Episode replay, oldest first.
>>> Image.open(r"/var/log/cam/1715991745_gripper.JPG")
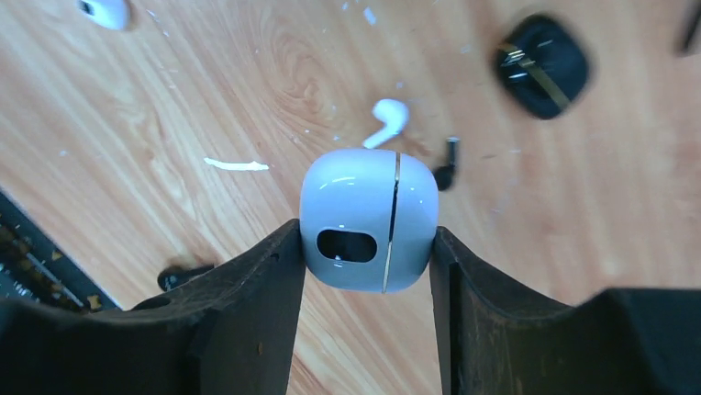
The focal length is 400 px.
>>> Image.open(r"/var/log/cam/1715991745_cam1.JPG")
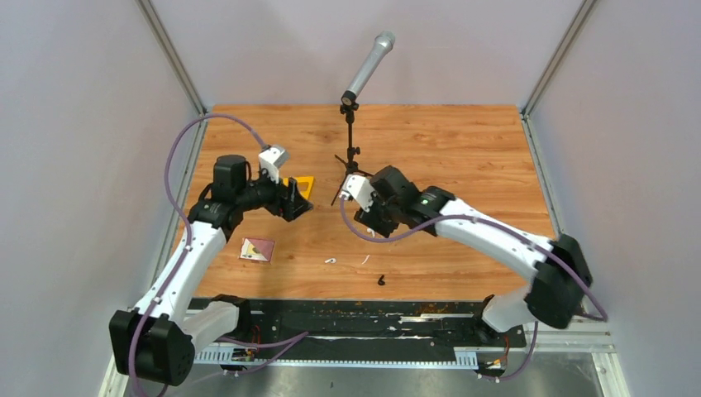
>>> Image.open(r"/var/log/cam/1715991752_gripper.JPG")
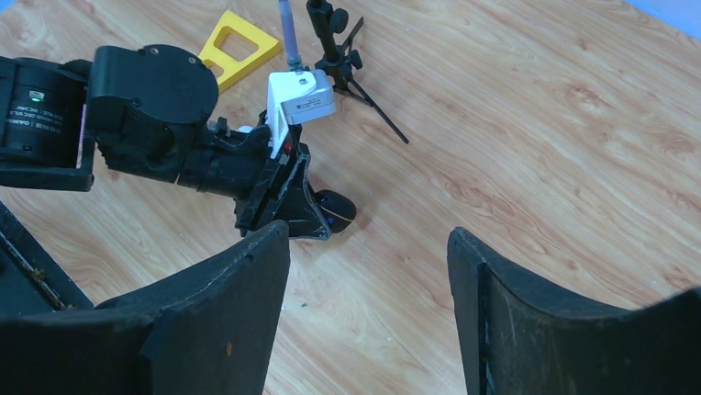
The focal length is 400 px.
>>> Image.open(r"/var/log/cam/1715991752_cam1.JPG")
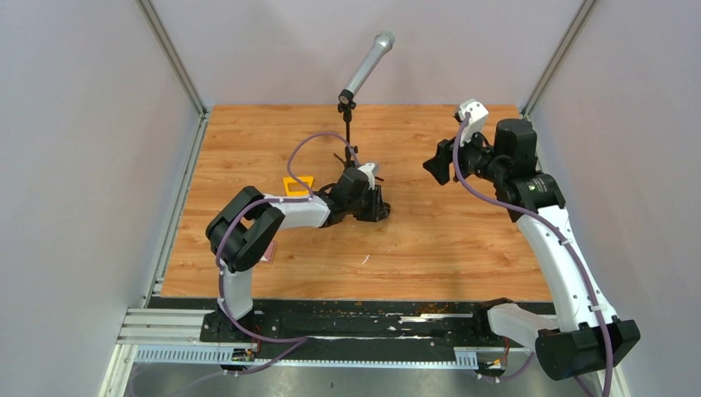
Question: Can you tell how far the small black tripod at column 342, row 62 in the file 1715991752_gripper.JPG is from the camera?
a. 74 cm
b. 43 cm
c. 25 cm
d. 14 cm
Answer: b

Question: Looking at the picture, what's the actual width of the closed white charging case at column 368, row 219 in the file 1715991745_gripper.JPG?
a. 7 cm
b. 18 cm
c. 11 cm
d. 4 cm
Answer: d

